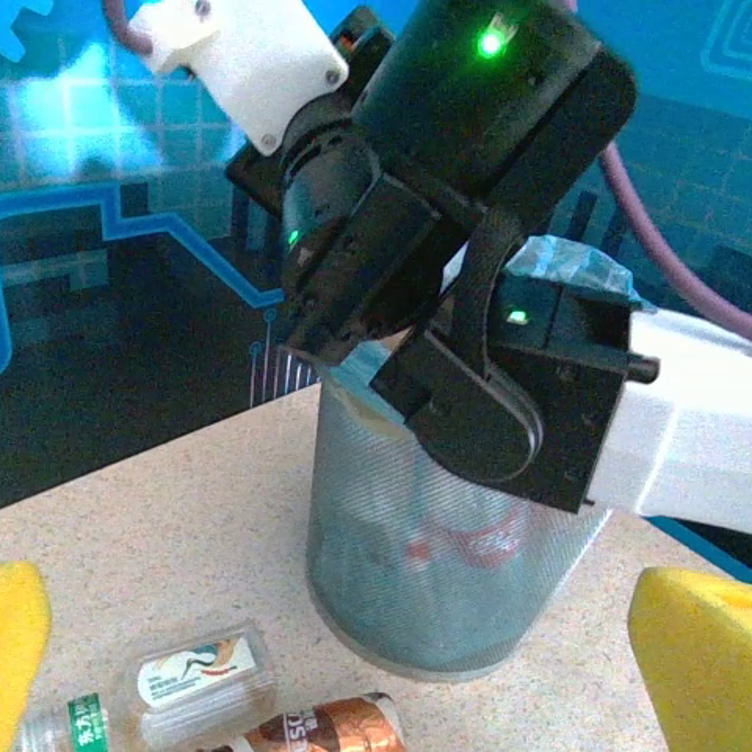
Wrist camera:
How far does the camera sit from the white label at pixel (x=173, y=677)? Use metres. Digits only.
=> 0.404
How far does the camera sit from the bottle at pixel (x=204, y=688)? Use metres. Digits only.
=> 0.401
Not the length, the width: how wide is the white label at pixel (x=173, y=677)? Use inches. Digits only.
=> 1.1
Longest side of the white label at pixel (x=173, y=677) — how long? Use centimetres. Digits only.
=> 7.6
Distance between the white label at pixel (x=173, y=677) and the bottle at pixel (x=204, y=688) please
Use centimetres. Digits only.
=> 2.2
